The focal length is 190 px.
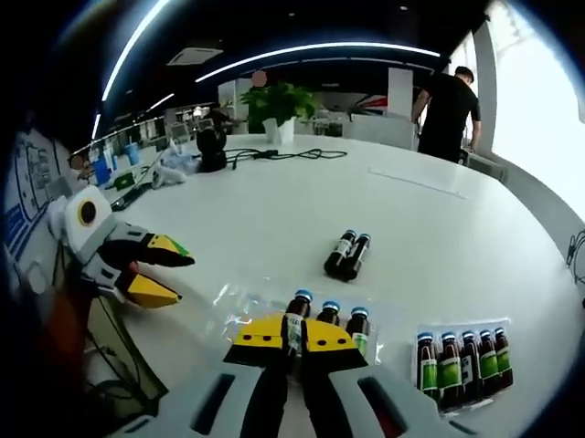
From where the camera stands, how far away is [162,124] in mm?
4341

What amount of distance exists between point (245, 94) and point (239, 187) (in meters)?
0.634

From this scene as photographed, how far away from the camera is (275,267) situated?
0.207 metres

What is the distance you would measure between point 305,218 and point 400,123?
125.6 centimetres

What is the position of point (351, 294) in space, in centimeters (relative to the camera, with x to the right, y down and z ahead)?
(4.9, 6.9, 17.4)

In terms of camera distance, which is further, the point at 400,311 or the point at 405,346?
the point at 400,311

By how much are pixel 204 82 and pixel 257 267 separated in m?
6.936

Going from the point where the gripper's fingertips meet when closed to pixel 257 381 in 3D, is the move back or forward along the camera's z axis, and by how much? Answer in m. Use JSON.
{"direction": "back", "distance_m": 0.079}

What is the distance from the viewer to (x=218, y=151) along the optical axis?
0.504m

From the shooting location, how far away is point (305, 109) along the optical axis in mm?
758

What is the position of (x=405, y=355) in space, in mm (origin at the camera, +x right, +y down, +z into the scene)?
(85, 109, 113)

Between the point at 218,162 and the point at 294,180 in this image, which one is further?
the point at 218,162

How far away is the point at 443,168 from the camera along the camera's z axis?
61.9cm

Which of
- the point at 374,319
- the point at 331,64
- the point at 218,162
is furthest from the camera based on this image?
the point at 331,64

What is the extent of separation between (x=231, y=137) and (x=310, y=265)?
4.225ft

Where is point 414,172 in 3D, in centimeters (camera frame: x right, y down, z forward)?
(35.5, -15.8, 51.6)

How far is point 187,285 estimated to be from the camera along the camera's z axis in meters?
0.177

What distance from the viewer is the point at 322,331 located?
0.085 meters

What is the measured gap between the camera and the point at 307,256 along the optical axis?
0.726 feet

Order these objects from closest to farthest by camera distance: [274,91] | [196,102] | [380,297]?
[380,297]
[274,91]
[196,102]

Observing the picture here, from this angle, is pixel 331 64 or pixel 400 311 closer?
pixel 400 311

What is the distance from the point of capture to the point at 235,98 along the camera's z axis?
15.054 feet

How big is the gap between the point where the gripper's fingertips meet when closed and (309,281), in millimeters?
63

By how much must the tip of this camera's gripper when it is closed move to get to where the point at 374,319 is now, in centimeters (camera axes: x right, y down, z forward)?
(5.4, 3.1, 2.0)

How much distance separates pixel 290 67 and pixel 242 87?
1.567 meters

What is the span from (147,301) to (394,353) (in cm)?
20.7

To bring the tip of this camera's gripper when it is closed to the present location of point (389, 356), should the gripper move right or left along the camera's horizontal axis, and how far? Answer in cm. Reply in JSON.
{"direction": "right", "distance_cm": 6.0}
